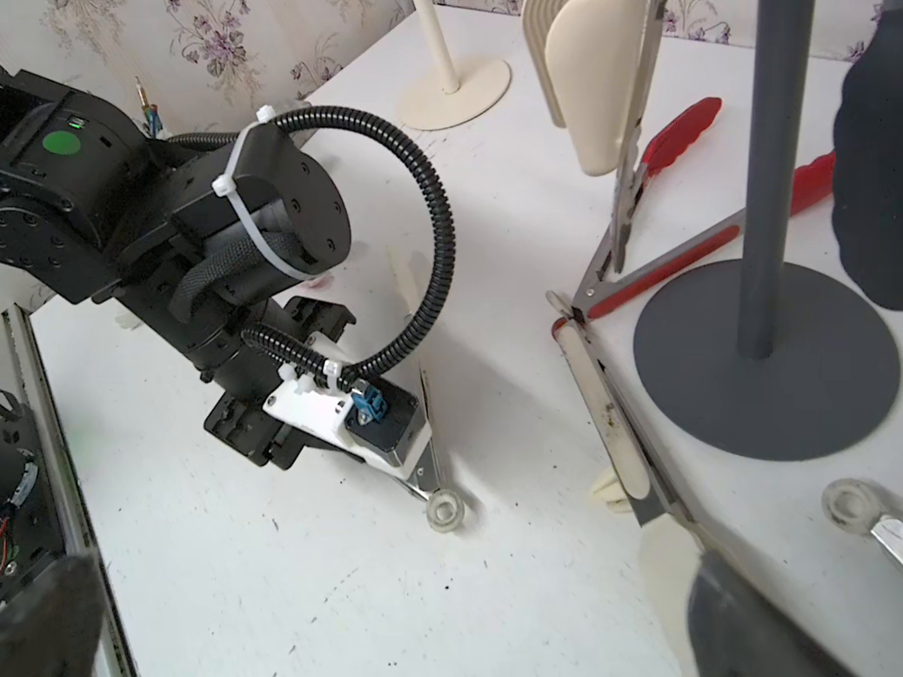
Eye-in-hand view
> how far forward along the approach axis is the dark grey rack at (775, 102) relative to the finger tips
19.2 cm
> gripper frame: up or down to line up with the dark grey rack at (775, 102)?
up
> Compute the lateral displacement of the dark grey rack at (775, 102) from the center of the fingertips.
right by 16.6 cm
